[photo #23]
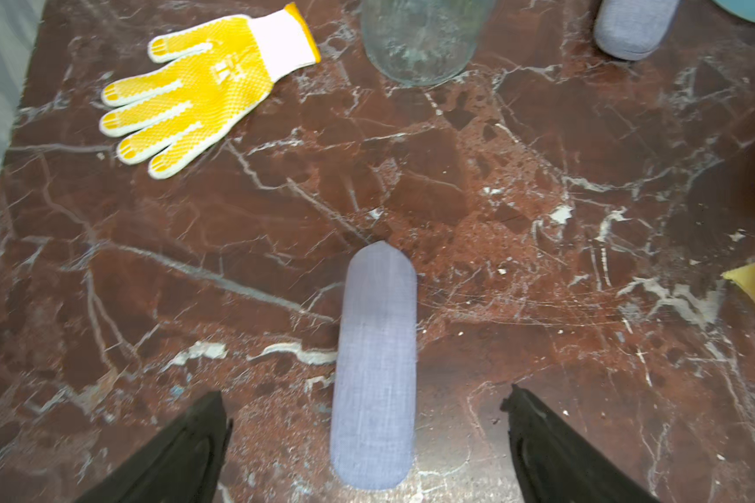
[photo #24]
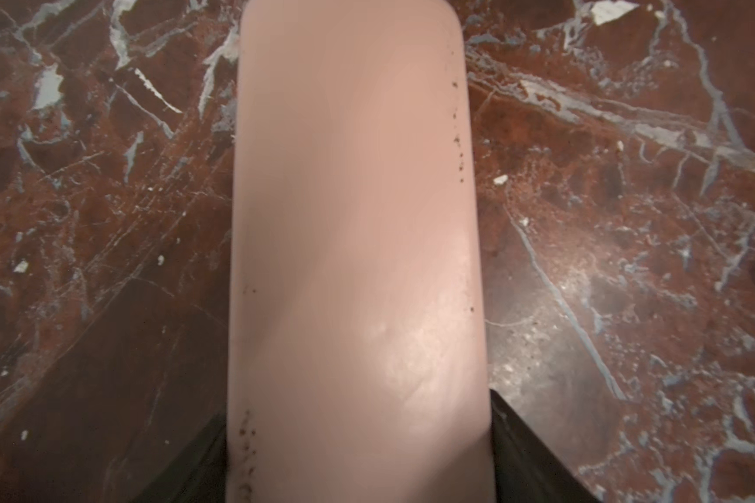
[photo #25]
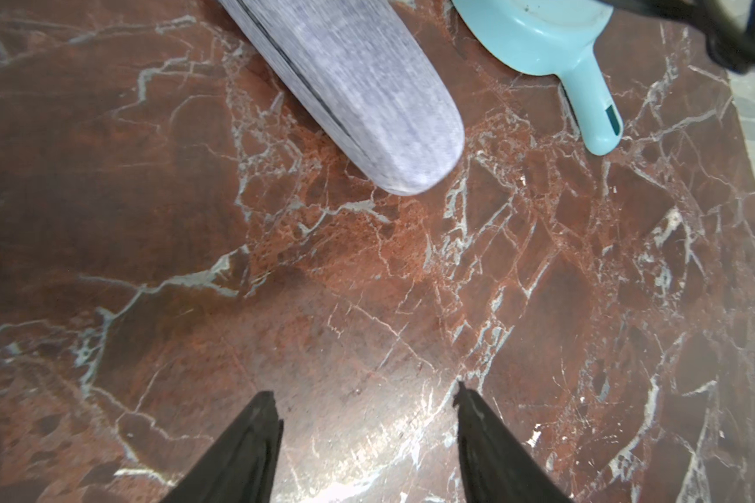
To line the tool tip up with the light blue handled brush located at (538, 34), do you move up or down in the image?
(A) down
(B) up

(B) up

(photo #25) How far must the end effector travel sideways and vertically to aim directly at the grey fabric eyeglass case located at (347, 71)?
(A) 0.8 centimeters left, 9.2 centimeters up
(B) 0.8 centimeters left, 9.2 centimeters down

(A) 0.8 centimeters left, 9.2 centimeters up

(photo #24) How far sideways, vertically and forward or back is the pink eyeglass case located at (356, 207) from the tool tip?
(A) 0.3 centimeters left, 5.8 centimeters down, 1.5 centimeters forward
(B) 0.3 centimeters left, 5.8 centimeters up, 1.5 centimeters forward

(B) 0.3 centimeters left, 5.8 centimeters up, 1.5 centimeters forward

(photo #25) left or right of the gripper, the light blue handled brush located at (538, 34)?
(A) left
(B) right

(B) right

